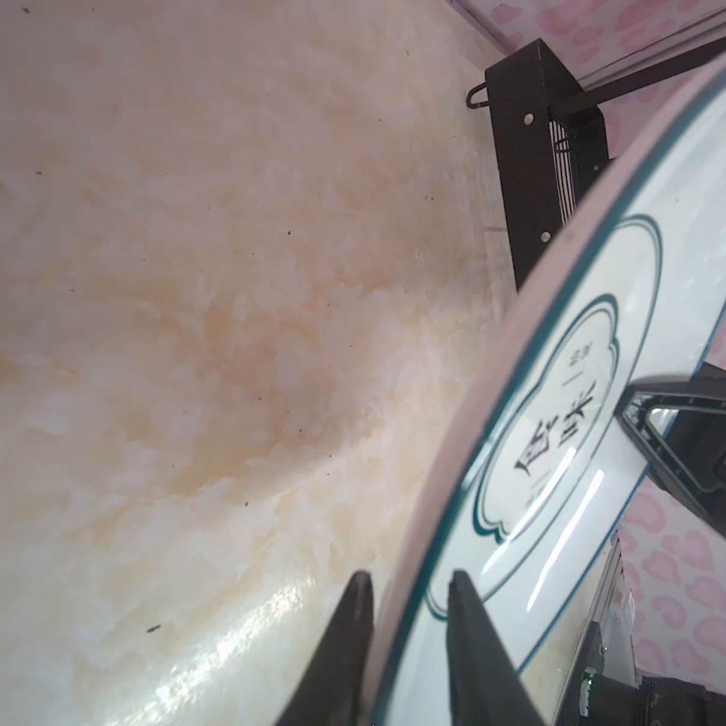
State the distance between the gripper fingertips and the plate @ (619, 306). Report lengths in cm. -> 10.1 cm
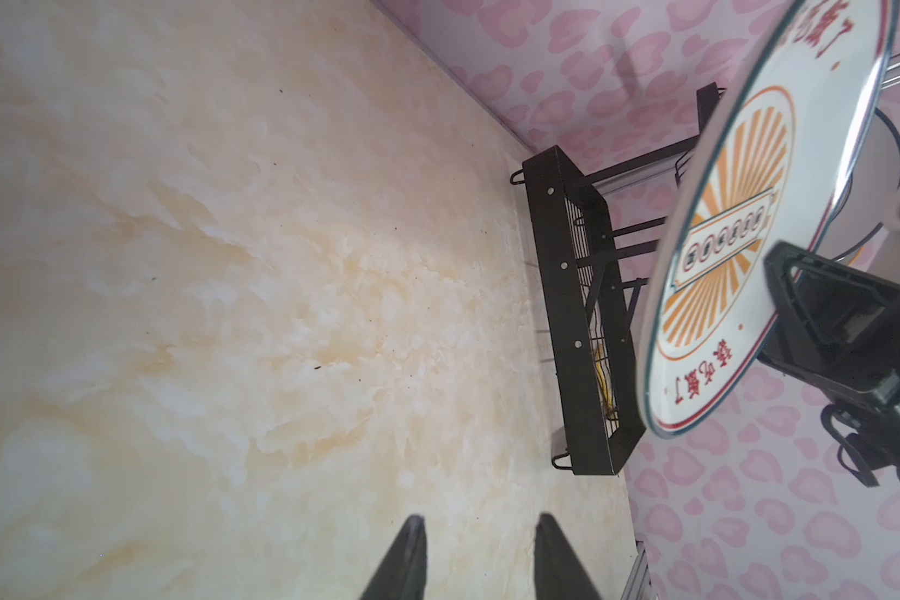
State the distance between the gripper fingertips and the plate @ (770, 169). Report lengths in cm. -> 20.9 cm
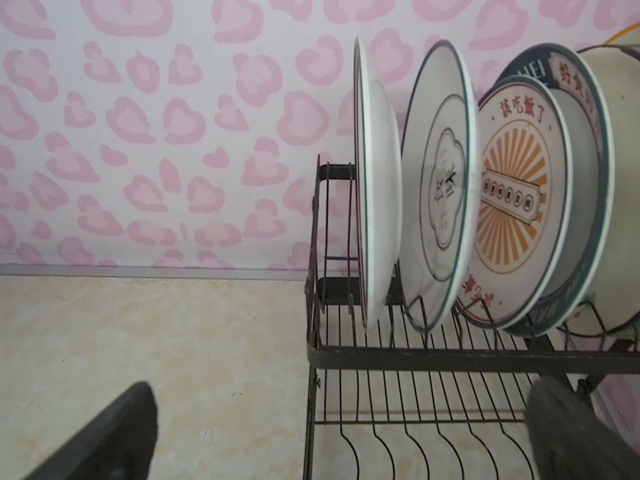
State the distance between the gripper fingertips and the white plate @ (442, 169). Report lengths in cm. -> 23.1 cm
